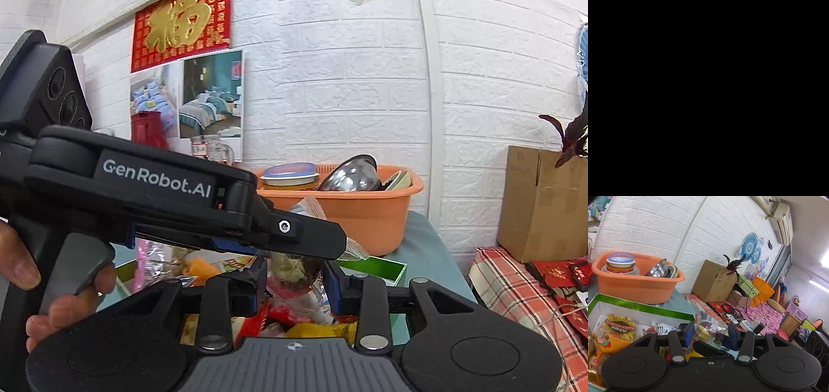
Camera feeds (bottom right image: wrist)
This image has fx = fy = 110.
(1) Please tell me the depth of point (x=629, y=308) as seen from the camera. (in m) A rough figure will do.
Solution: 0.22
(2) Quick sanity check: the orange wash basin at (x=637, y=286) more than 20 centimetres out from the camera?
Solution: Yes
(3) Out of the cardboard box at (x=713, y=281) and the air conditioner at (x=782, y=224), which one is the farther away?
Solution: air conditioner
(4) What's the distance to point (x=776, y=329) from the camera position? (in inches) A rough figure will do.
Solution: 36
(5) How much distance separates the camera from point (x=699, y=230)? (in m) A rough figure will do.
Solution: 0.54
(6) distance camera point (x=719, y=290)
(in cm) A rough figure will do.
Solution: 74
